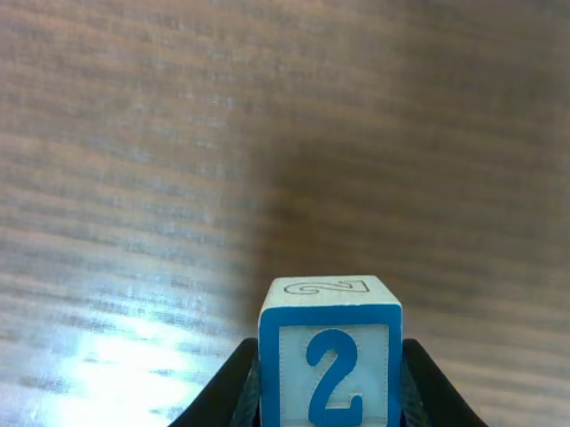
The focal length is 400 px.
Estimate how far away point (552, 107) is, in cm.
11.4
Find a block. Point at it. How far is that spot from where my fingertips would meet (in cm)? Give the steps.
Where the fingertips would meet: pixel (323, 361), depth: about 9.5 cm
Block: pixel (330, 318), depth: about 7.7 cm
Forward = object depth - fingertip depth = 7.7 - 9.5 = -1.8 cm
Right of the fingertips: about 0.2 cm
Down from the fingertips: about -1.5 cm
Straight-line distance = sqrt(forward^2 + right^2 + down^2) = sqrt((-1.8)^2 + 0.2^2 + (-1.5)^2) = 2.4 cm
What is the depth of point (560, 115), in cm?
11.4
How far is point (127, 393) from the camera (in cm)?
10.9
